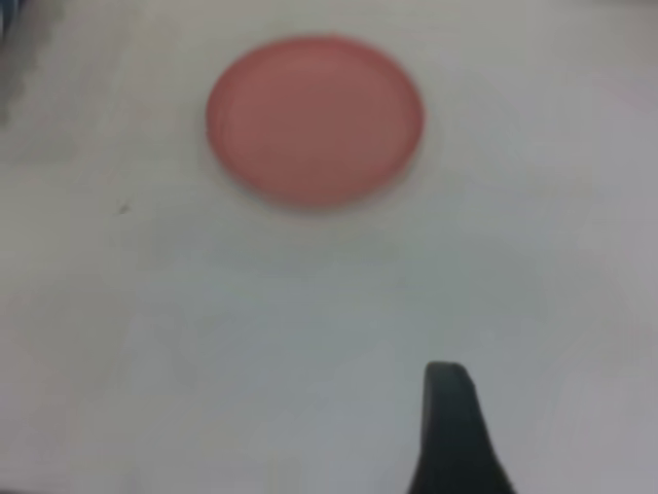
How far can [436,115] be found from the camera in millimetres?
601

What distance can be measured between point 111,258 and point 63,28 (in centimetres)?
29.6

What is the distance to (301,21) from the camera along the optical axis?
66.7 centimetres

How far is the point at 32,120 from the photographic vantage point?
2.021 ft

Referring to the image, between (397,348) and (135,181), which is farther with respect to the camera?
(135,181)

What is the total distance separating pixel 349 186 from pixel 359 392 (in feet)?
0.606

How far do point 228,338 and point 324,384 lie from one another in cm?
8.6

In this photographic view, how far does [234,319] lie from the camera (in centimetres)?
50.9

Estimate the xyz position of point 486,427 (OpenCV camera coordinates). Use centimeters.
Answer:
(11.9, 12.8, 45.9)

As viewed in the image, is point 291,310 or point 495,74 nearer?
point 291,310

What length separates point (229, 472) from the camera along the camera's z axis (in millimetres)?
456

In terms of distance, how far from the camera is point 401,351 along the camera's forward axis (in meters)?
0.491

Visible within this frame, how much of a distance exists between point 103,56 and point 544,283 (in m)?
0.488

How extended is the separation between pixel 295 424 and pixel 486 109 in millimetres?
346

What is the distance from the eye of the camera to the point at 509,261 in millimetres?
523

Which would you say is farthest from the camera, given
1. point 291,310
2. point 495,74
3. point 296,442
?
point 495,74

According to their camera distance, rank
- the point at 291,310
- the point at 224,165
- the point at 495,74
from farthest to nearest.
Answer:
the point at 495,74 → the point at 224,165 → the point at 291,310

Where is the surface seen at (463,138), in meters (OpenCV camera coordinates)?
(0.131, -0.107, 0.587)

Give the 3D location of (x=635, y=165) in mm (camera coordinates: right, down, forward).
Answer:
(279, -78, 565)

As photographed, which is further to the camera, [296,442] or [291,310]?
[291,310]

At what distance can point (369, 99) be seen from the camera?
60.6cm

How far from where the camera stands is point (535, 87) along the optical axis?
0.612 meters

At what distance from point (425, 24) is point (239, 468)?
0.473m
